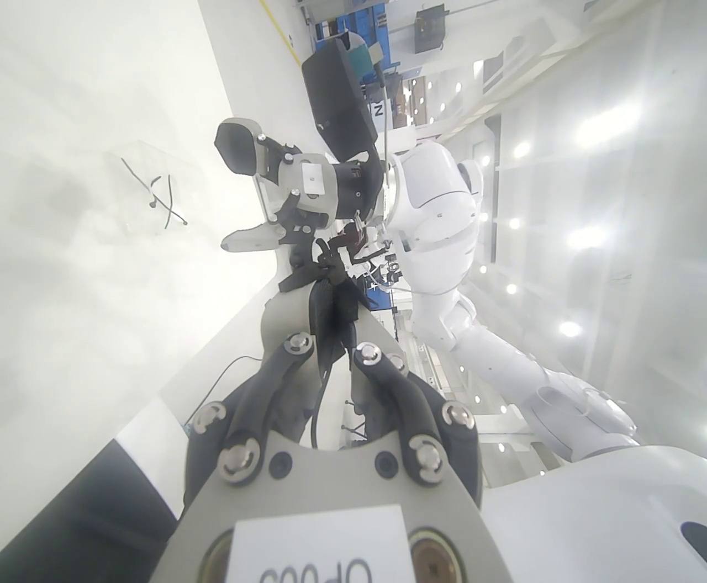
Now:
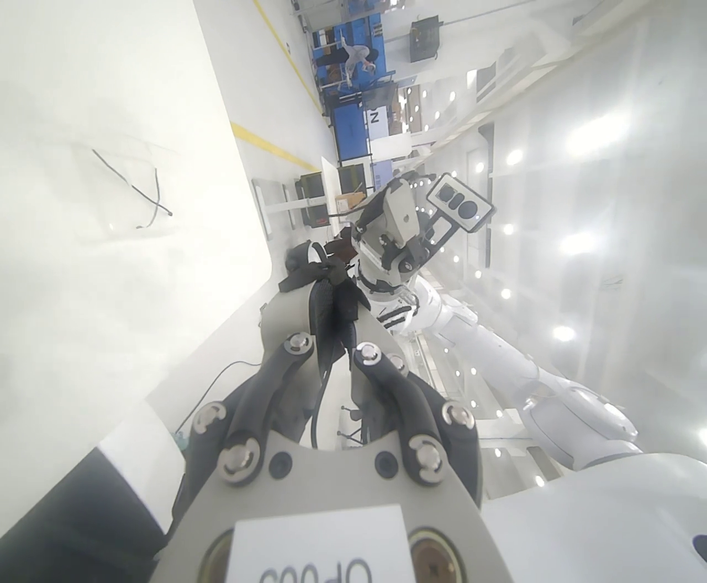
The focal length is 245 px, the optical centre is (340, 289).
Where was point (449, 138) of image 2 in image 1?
[454, 131]
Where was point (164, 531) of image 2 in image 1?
[176, 517]
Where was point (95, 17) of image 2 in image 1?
[109, 29]
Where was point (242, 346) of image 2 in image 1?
[248, 342]
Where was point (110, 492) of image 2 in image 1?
[127, 480]
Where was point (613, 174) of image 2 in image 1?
[624, 166]
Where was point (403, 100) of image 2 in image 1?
[408, 92]
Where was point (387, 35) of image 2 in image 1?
[391, 25]
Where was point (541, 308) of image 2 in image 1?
[546, 303]
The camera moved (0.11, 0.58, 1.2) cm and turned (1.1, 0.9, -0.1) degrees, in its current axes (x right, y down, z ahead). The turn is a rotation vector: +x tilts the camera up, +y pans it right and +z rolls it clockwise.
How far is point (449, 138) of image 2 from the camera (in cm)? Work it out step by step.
Same point in image 1: (454, 131)
Lens distortion: small
Corrected for the turn = (454, 131) rotated by (-1.1, -0.9, 0.1) degrees = (448, 139)
Shift in x = 448 - 449 = -1 px, too small to triangulate
Depth by eye ≈ 605.2 cm
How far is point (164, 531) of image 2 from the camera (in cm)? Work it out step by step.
Same point in image 1: (176, 517)
Lens distortion: small
Corrected for the turn = (176, 517) rotated by (-1.1, -0.9, 0.1) degrees = (167, 528)
Shift in x = 167 - 164 = 3 px, too small to triangulate
Depth by eye ≈ 57.4 cm
